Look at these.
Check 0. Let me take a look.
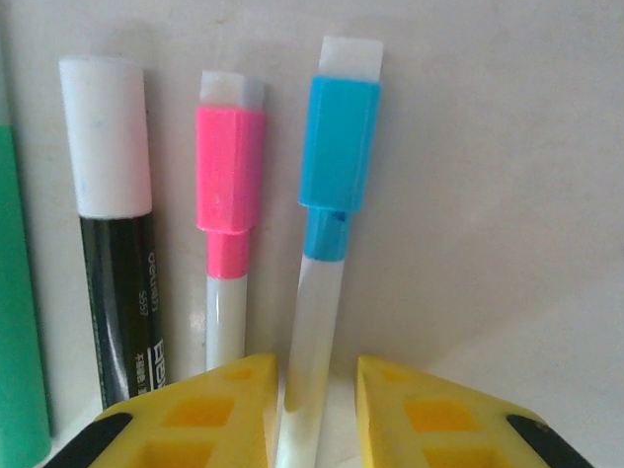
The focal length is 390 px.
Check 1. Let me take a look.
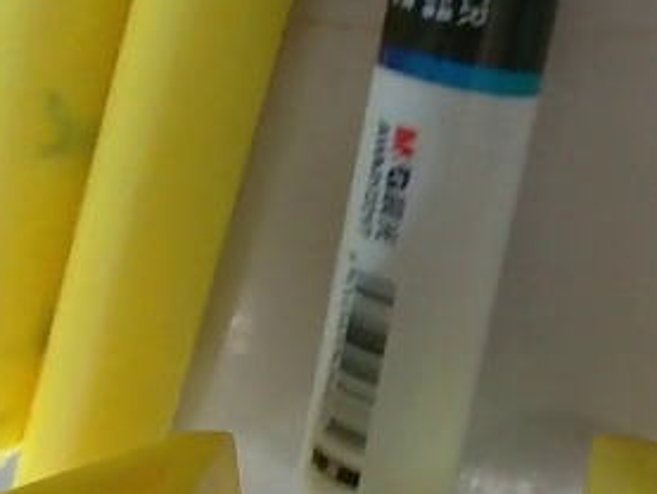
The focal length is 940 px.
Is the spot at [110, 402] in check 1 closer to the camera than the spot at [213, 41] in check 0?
Nope
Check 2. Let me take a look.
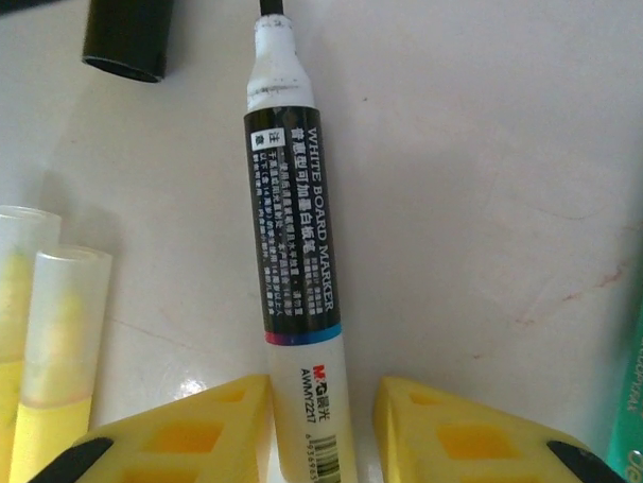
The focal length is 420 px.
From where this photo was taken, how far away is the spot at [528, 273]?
8.3 cm
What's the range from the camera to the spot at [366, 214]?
8.8 cm
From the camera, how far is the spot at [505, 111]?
8.2 cm
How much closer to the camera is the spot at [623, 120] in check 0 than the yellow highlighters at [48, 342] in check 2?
2.2 cm
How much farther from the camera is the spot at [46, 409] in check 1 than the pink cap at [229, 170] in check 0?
2.9 cm
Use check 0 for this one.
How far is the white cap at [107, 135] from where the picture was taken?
7.7 cm
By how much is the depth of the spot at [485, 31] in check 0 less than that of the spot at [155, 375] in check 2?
3.0 cm
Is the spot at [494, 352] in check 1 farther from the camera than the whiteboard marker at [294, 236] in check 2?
Yep
